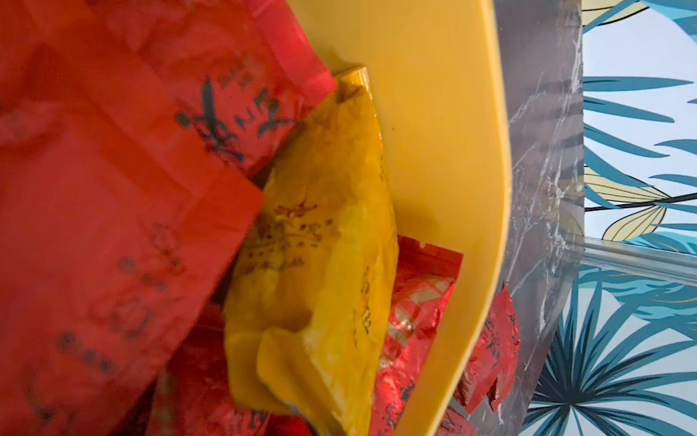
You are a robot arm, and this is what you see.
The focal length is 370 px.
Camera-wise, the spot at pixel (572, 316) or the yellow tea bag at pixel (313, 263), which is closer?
the yellow tea bag at pixel (313, 263)
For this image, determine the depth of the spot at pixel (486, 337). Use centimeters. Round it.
27 cm
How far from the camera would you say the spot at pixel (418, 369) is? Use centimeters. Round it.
13 cm
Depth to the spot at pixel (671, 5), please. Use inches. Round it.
16 in
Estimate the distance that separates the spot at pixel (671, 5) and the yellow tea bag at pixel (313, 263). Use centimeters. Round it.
50 cm
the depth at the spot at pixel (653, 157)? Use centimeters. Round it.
54 cm
